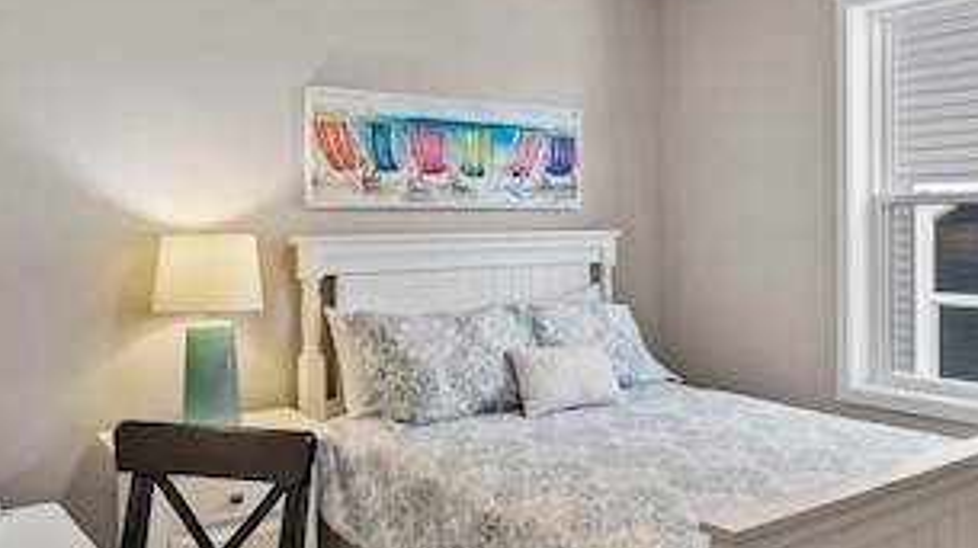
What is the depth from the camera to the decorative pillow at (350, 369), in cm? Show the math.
Edge pixels: (341, 310), (360, 417)
True size parallel to the image plane ≈ 38.4 cm
Size in the image = √((360 − 341)² + (417 − 310)²) = 109 px
Focal length ≈ 960 px
Depth = focal length × true size ÷ size in the image = 960 × 38.4 ÷ 109 = 338.2 cm
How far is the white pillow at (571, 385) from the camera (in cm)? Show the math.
Edge pixels: (515, 382), (620, 382)
True size parallel to the image plane ≈ 36.7 cm
Size in the image = 620 − 515 = 105 px
Depth = focal length × true size ÷ size in the image = 960 × 36.7 ÷ 105 = 335.5 cm
